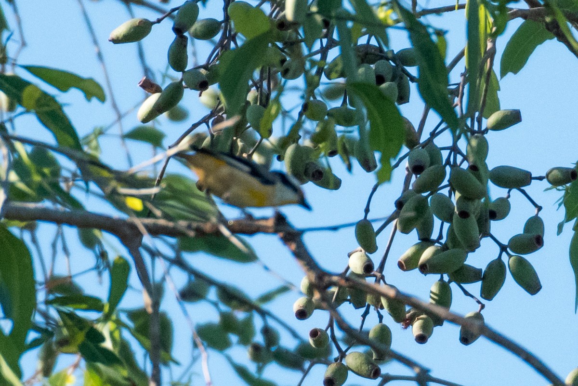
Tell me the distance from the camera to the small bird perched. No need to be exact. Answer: roughly 69 cm
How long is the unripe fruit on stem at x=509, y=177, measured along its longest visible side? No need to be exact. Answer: roughly 3 cm
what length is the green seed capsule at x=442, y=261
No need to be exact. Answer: roughly 3 cm
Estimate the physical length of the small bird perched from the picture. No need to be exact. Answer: roughly 9 cm
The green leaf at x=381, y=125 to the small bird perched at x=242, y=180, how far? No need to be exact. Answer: roughly 9 cm
